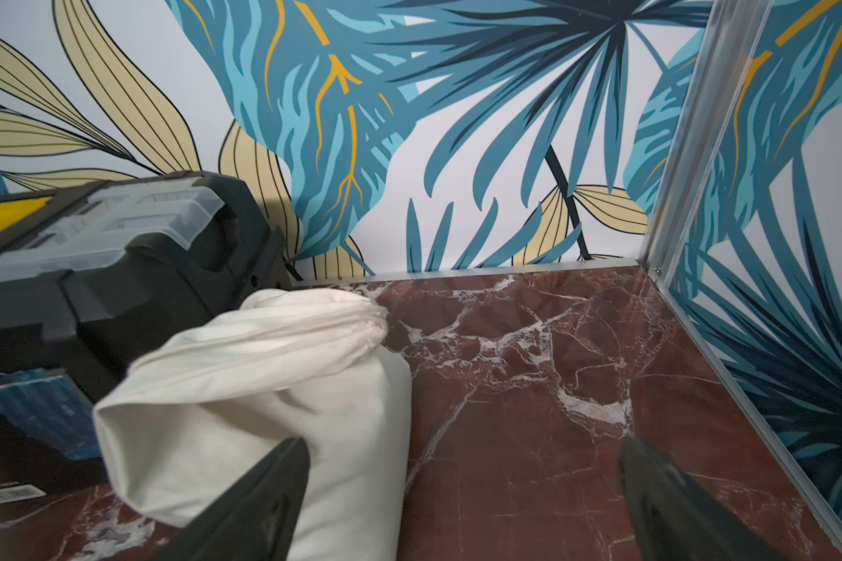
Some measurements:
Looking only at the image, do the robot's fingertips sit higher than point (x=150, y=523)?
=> Yes.
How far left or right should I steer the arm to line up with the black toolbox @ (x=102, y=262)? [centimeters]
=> Left: 22.4 centimeters.
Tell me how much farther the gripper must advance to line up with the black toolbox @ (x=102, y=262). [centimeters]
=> 11.8 centimeters.
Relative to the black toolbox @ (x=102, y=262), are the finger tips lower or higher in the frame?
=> Lower.
